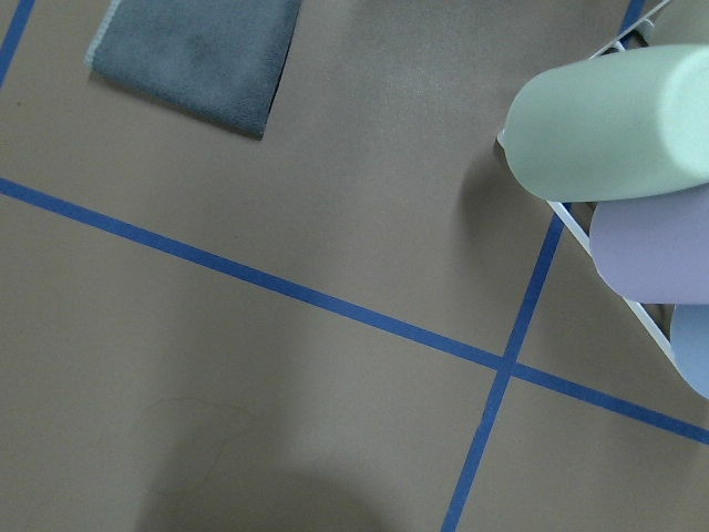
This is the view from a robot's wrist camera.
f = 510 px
3D distance between the surface at (448, 492) and the surface at (453, 320) (cm) = 11.9
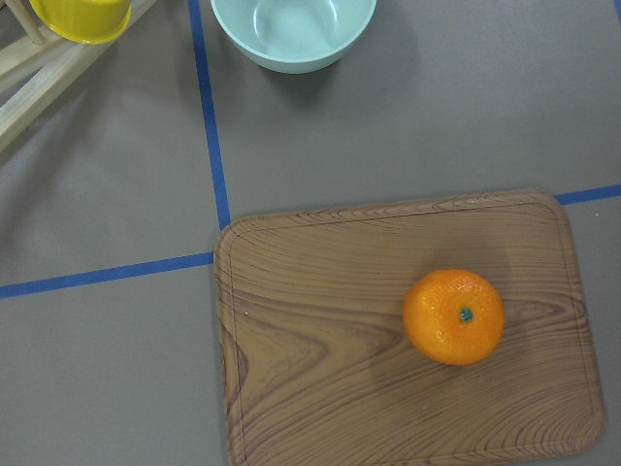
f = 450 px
3D distance between the surface at (375, 143) and the surface at (91, 251) (cm) = 26.0
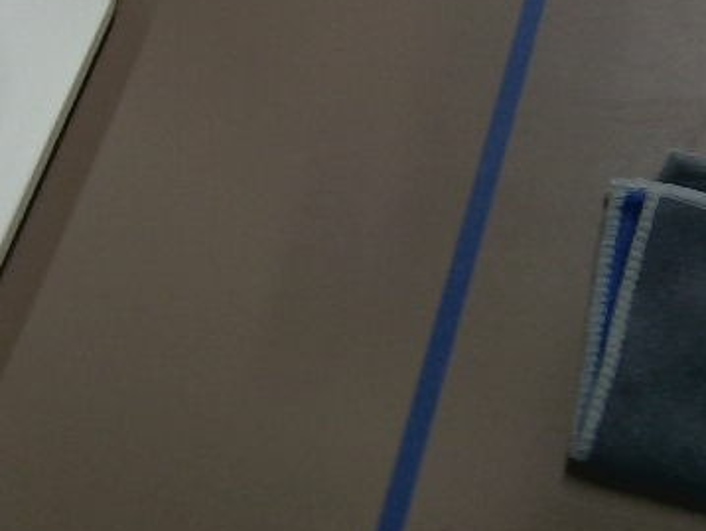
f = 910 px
3D distance between the surface at (426, 439) and the surface at (139, 437) (cm) = 12.0
